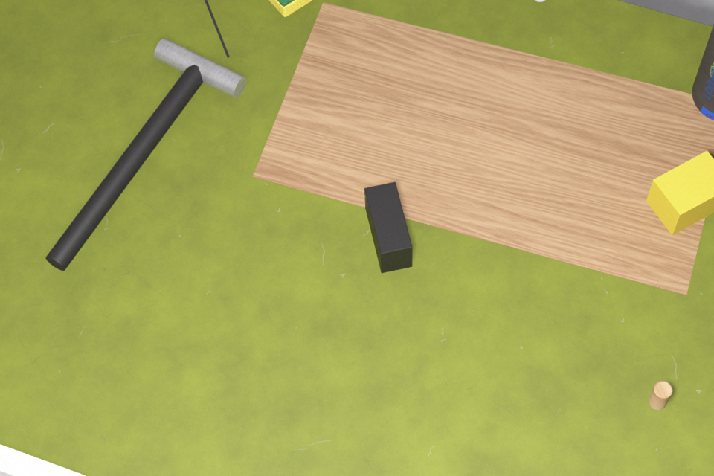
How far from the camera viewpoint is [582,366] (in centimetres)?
146.1

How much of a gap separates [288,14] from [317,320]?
1.294 ft

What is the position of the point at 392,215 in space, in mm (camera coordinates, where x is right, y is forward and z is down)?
(37, 1490, -24)

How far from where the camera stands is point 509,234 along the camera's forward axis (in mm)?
1531

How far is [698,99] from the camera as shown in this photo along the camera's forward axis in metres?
1.578

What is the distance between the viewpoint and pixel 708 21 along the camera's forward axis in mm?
2413

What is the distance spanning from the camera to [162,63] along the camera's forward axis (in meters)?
1.645

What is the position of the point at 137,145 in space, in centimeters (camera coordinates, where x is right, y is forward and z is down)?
(-24.5, 156.7, -10.3)

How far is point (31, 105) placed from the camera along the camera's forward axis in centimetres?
162.4

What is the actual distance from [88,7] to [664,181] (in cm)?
70.9

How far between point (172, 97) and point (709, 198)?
1.980 feet

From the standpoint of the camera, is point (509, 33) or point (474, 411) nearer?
point (474, 411)

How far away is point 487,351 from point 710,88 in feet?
1.260

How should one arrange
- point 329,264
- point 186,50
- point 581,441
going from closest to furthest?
point 581,441 → point 329,264 → point 186,50

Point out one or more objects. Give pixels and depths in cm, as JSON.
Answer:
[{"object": "block", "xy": [684, 193], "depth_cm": 149.3}, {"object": "cylinder", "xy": [660, 395], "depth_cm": 140.5}]

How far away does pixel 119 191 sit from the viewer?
1552 millimetres

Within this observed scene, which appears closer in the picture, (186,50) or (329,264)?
(329,264)

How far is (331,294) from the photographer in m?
1.507
